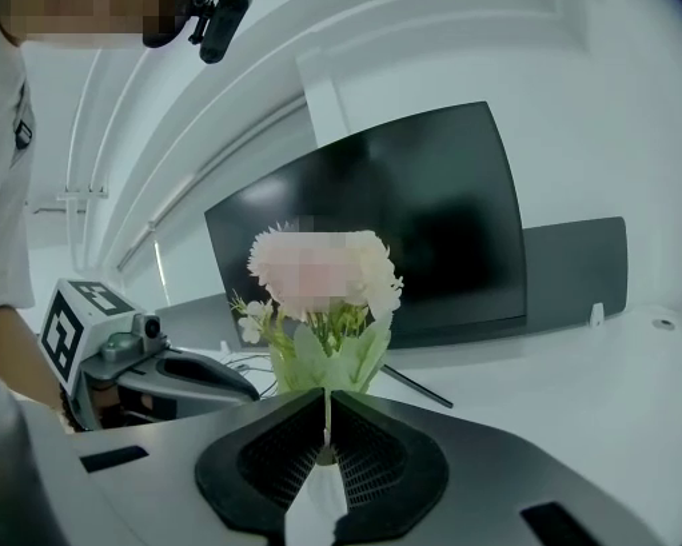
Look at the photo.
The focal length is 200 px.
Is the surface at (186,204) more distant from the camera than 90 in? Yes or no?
No.

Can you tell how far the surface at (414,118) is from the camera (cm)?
Roughly 26.2 cm.

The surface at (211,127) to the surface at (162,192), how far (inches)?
Roughly 27.8 in.

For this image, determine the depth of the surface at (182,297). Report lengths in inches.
Roughly 48.5 in.

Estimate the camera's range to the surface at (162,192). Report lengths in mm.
Roughly 1074 mm.

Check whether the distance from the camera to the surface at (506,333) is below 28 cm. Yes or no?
No.

